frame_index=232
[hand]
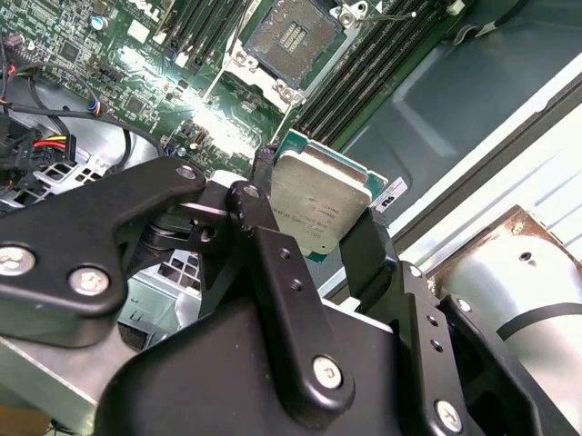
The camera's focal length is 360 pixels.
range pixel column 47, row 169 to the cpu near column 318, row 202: 26.9 cm
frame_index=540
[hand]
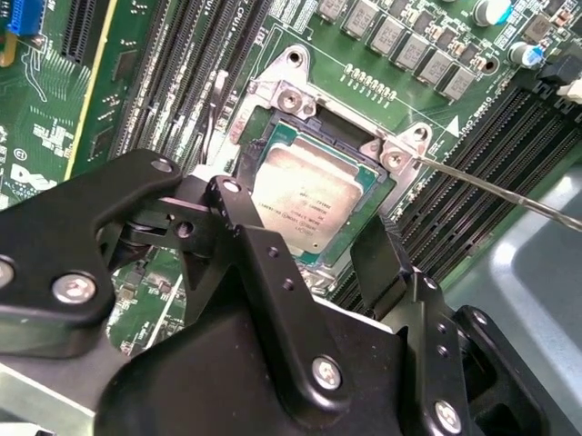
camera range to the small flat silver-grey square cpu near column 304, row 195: 14.6 cm
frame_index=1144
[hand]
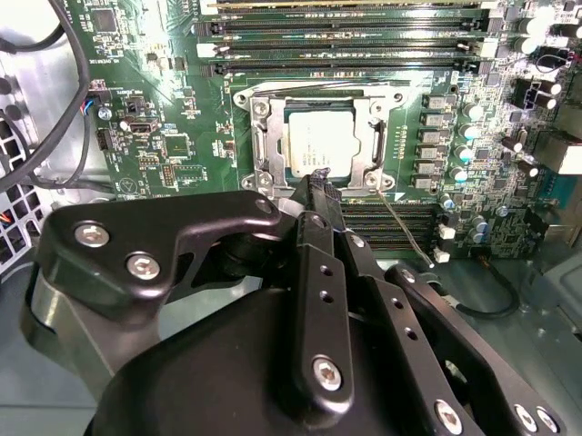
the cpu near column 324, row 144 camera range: 22.2 cm
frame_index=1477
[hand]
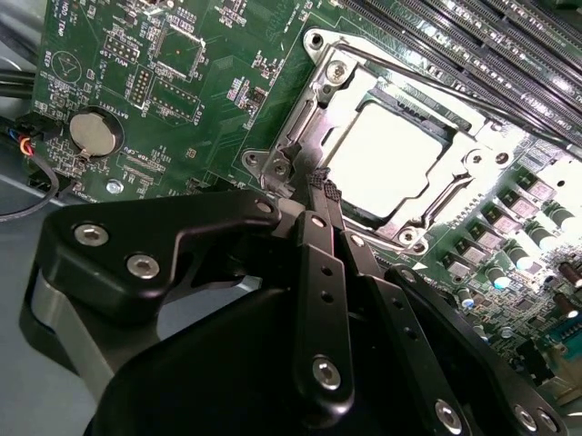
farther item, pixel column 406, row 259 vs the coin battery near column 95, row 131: pixel column 406, row 259
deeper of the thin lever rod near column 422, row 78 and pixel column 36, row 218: pixel column 36, row 218
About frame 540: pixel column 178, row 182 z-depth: 10.9 cm
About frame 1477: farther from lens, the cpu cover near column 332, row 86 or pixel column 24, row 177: pixel column 24, row 177
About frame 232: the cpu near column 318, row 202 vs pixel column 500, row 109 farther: pixel column 500, row 109
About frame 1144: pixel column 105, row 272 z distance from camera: 6.6 cm
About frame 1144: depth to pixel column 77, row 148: 25.4 cm
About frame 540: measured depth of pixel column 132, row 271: 17.8 cm
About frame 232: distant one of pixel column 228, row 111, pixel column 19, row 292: pixel column 228, row 111
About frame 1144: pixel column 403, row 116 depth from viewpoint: 22.0 cm
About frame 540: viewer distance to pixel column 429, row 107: 13.5 cm
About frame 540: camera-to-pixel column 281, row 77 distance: 12.9 cm
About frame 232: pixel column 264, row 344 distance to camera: 7.1 cm
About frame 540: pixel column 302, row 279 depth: 8.3 cm
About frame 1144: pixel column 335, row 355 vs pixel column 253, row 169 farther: pixel column 253, row 169
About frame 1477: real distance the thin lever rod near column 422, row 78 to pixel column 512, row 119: 4.2 cm
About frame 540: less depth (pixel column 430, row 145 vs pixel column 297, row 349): pixel column 297, row 349
